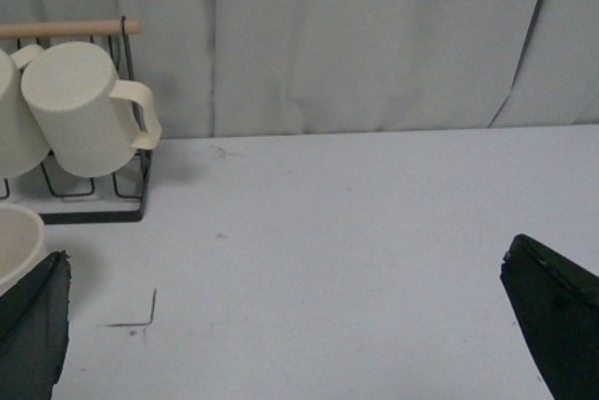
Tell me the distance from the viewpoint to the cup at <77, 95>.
It's 41.2 centimeters away.
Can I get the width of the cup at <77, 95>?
Close to 8.4 centimeters.
